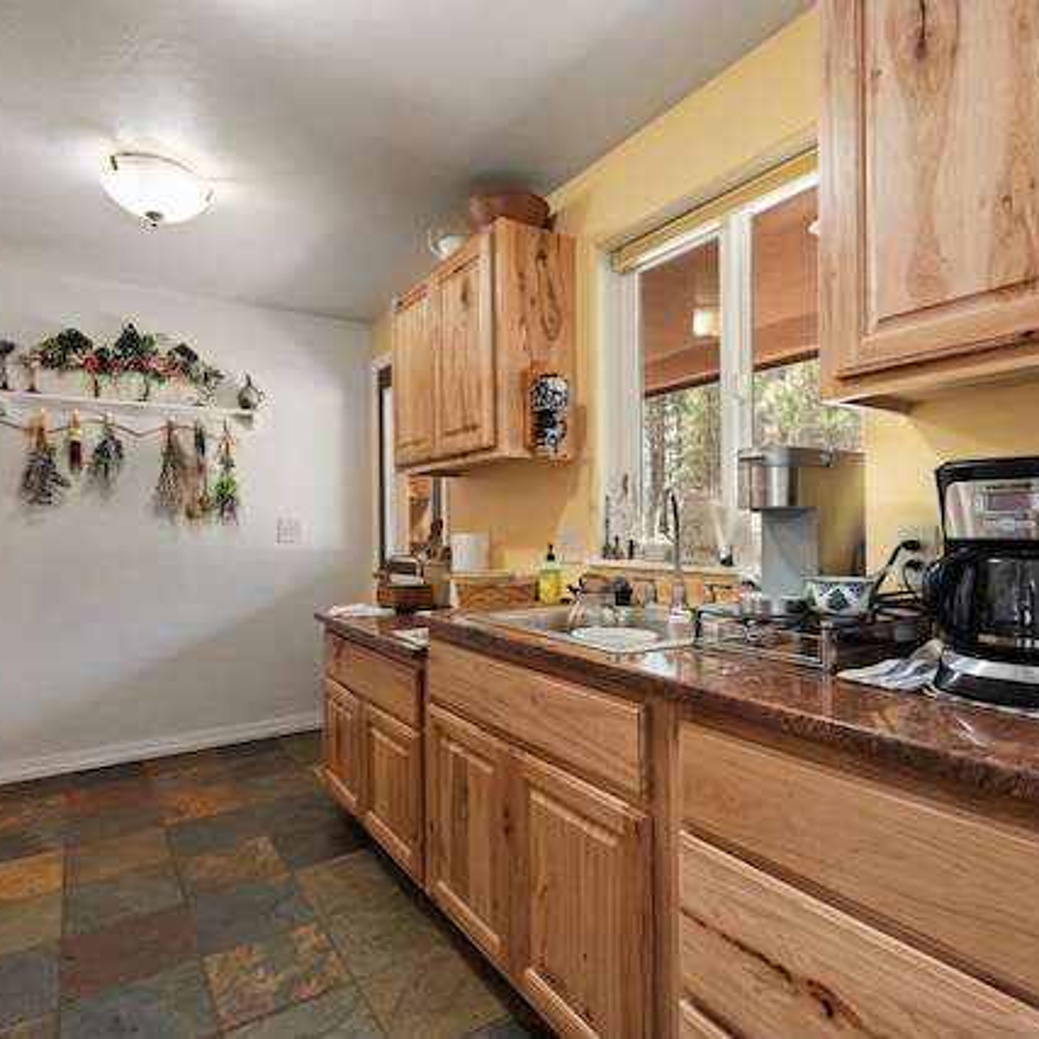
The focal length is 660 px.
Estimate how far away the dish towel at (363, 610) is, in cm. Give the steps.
Edges: (325, 610), (392, 610)
Physical size ~ 26.0 cm
Size in pixels = 392 - 325 = 67 px
Depth = focal length * physical size / size in pixels = 660 * 26.0 / 67 = 256.1 cm
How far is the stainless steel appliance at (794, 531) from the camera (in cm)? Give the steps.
Edges: (802, 447), (802, 598)
Physical size ~ 31.8 cm
Size in pixels = 598 - 447 = 151 px
Depth = focal length * physical size / size in pixels = 660 * 31.8 / 151 = 139.0 cm
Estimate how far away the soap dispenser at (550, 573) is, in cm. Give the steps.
Edges: (550, 543), (550, 603)
Physical size ~ 19.9 cm
Size in pixels = 603 - 543 = 60 px
Depth = focal length * physical size / size in pixels = 660 * 19.9 / 60 = 218.9 cm
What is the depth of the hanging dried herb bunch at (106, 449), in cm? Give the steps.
Edges: (110, 417), (92, 477)
Physical size ~ 30.5 cm
Size in pixels = sqrt((110 - 92)**2 + (477 - 417)**2) = 63 px
Depth = focal length * physical size / size in pixels = 660 * 30.5 / 63 = 319.5 cm
